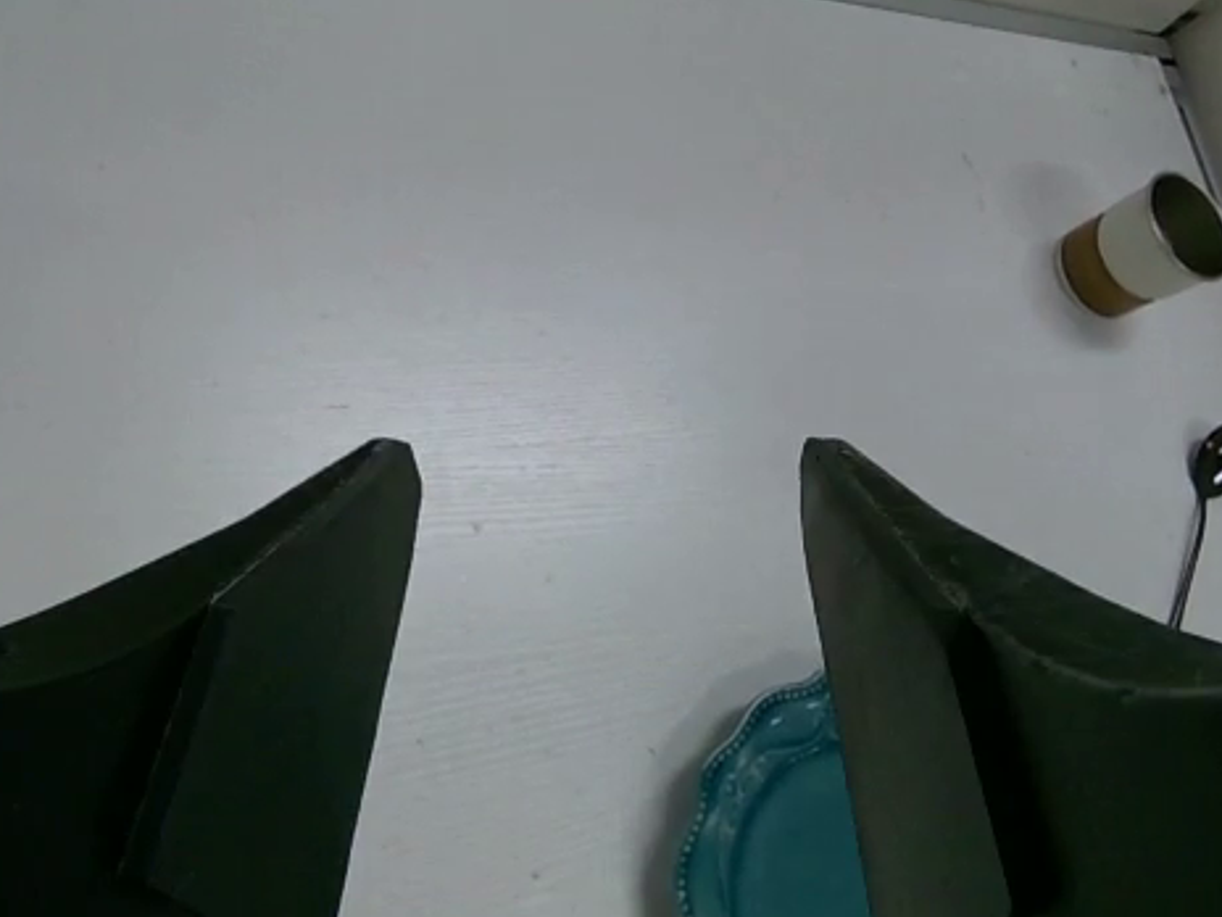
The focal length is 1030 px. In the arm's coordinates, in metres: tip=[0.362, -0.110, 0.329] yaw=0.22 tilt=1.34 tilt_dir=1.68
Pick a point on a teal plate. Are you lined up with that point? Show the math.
Teal plate: pixel (772, 889)
Where the gripper would land if lowered straight down: (290, 684)
Error right in the picture ~ 0.221 m
Error up in the picture ~ -0.080 m
Picture right, in the arm's axes = (cos(yaw), sin(yaw)) = (cos(0.22), sin(0.22)) = (0.976, 0.218)
Picture up, in the arm's axes = (-sin(yaw), cos(yaw)) = (-0.218, 0.976)
Move = error right * picture right + error up * picture up = 0.221 * (0.976, 0.218) + (-0.080) * (-0.218, 0.976) = (0.233, -0.030) m
New position = tip + move = (0.362, -0.110) + (0.233, -0.030) = (0.595, -0.140) m
Distance to move = sqrt(0.233**2 + (-0.030)**2) = 0.235 m
Lined up (within 0.02 m)? 0.235 >= 0.02, so no
